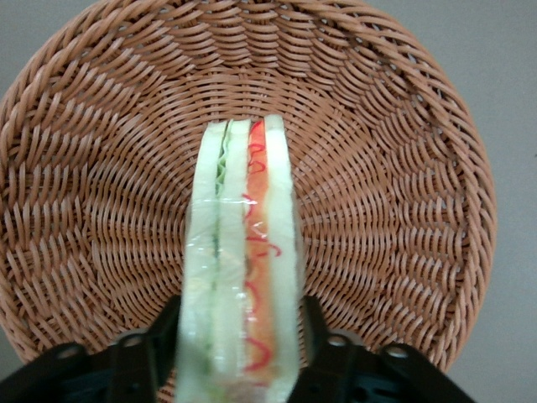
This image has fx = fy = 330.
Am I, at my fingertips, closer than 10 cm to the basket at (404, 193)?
No

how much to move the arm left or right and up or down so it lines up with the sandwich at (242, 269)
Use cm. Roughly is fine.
Left by 0 cm, up by 3 cm

